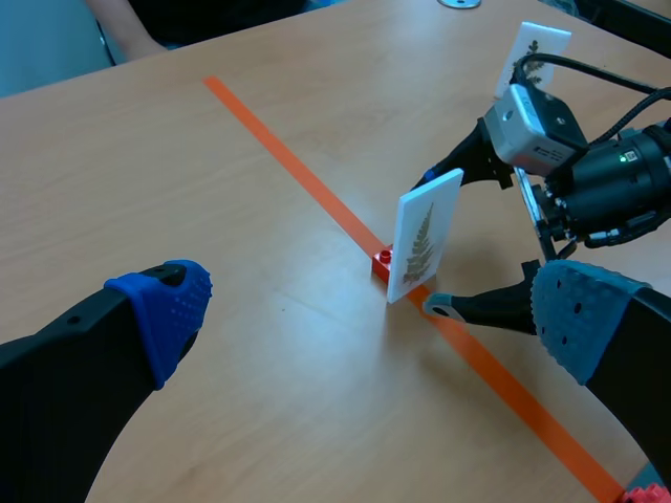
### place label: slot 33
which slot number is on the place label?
The place label says slot 33.

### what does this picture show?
A robot gripper at a white card with a fern-like print, standing over an orange line on a wooden table, seen from between another gripper's blue-tipped fingers.

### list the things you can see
A wooden table, an orange tape line, white cards with a leaf print, a red block, black grippers with blue tips, cables and part of a person.

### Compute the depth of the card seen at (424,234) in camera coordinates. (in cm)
About 28.9 cm

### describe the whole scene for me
A wrist or gripper camera looks down at a light wooden table with an orange strip running diagonally across it. Another black gripper with a silver camera reaches in from the right, by a white leaf-print card standing next to a red block. A second similar card is further back, and someone's arm shows at the top left.

